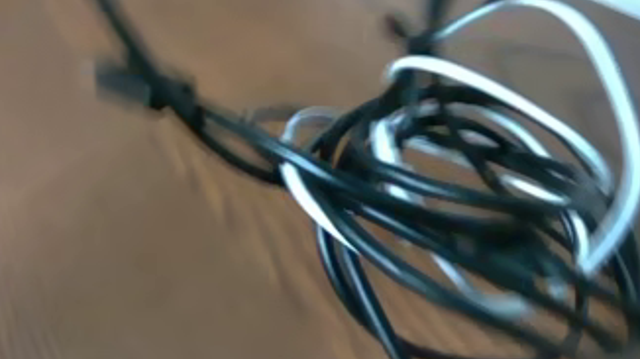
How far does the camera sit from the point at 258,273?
40.5 centimetres

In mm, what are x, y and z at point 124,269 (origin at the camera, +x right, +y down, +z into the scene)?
(-129, 61, 438)

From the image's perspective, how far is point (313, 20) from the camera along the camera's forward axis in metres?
0.60

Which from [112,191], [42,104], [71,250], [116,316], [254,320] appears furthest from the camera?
[42,104]

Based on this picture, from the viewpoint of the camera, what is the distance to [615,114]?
0.42 meters

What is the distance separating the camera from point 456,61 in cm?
50.6

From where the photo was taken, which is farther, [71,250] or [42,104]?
[42,104]

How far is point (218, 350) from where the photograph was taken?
1.224ft

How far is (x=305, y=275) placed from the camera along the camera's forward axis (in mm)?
394

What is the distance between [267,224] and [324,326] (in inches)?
3.74

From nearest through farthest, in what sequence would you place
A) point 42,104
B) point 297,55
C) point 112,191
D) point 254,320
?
point 254,320, point 112,191, point 297,55, point 42,104

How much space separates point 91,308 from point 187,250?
0.231ft

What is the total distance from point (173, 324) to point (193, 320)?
0.01 meters

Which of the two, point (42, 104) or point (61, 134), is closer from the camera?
point (61, 134)

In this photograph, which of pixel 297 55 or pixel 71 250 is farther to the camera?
pixel 297 55

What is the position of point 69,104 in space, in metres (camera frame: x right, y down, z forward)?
(-0.218, -0.064, 0.595)

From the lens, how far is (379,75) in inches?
20.34

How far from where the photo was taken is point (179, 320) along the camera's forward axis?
15.53 inches

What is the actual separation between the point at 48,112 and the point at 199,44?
0.477 feet

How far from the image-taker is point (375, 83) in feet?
1.68

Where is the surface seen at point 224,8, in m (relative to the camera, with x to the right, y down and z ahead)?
(-0.090, -0.165, 0.650)

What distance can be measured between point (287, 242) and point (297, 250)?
0.01m

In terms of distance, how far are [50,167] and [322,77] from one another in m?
0.23
